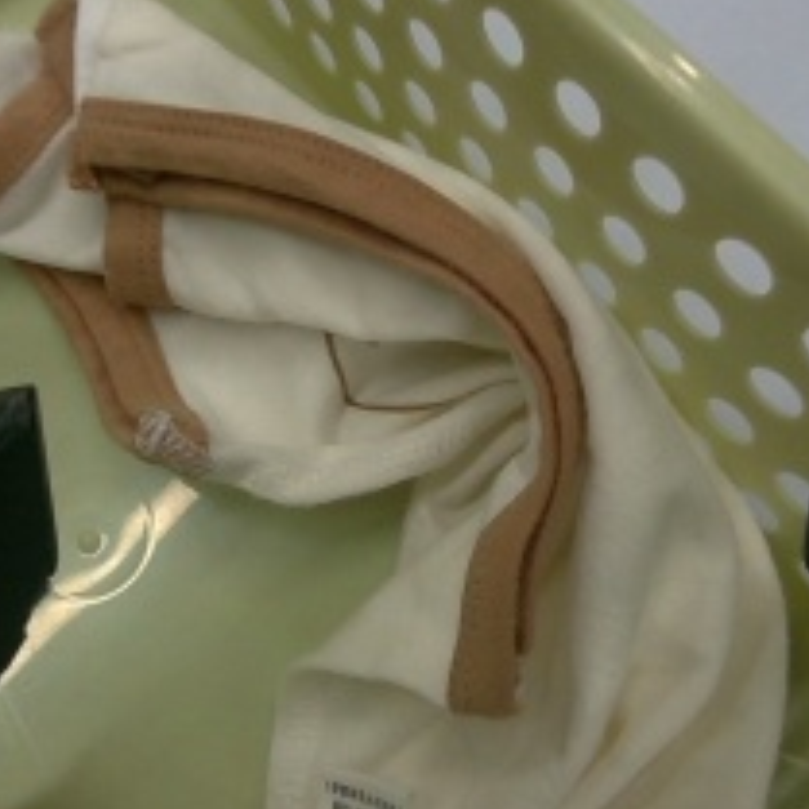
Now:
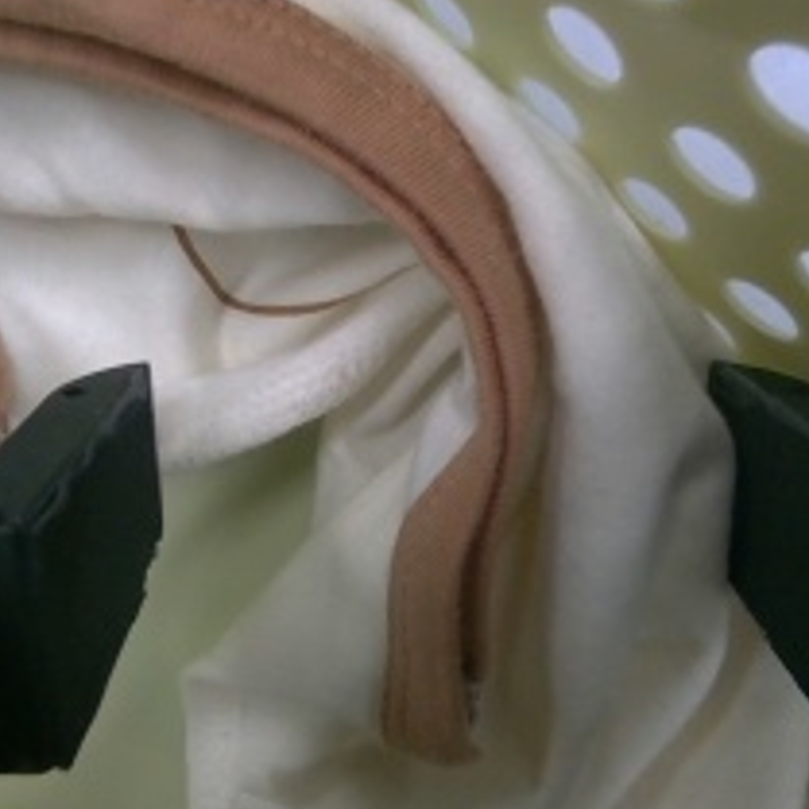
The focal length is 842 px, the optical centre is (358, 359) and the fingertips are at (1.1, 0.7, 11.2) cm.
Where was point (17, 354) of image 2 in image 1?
[197, 413]
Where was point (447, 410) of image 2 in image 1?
[512, 472]
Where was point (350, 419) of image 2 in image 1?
[434, 490]
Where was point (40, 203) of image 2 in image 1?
[238, 310]
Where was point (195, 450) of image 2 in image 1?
[316, 491]
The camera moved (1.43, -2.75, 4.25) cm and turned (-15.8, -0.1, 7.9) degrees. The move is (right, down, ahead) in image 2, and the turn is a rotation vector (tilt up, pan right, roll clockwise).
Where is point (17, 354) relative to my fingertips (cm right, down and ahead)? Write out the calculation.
Same point in image 1: (197, 413)
Lens distortion: small
With the camera's turn undone = (197, 413) rotated by (15.8, 0.1, -7.9) degrees = (189, 201)
Disparity in x = 189 - 17 = 172 px
Pixels from centre = 189 - 358 = -169 px
Depth = (focal length × move right - pixels from centre × move ahead) / disparity = (842 × 1.43 - (-169) × 4.25) / 172 = (1204.06 - (-718.25)) / 172 = 1922.31 / 172 = 11.2 cm
Right of the camera = (x - centre x) × depth / focal length = (17 - 358) × 11.2 / 842 = -4.5 cm
Down from the camera = (y - centre y) × depth / focal length = (354 - 359) × 11.2 / 842 = -0.1 cm
From the fingertips = (right, down, depth) - fingertips = (-4.5, -0.1, 11.2) - (1.1, 0.7, 11.2) = (-5.6, -0.8, 0.0) cm
Between the fingers? no
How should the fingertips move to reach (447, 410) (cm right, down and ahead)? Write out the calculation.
Same point in image 1: (512, 472)
Lens distortion: small
With the camera's turn undone = (512, 472) rotated by (15.8, 0.1, -7.9) degrees = (512, 216)
Disparity in y = 216 - 410 = -194 px
Pixels from centre = 216 - 359 = -143 px
Depth = (focal length × move down - pixels from centre × move ahead) / disparity = (842 × (-2.75) - (-143) × 4.25) / (-194) = (-2315.5 - (-607.75)) / (-194) = -1707.75 / (-194) = 8.8 cm
Right of the camera = (x - centre x) × depth / focal length = (447 - 358) × 8.8 / 842 = 0.9 cm
Down from the camera = (y - centre y) × depth / focal length = (410 - 359) × 8.8 / 842 = 0.5 cm
From the fingertips = (right, down, depth) - fingertips = (0.9, 0.5, 8.8) - (1.1, 0.7, 11.2) = (-0.2, -0.2, -2.4) cm
Between the fingers? yes
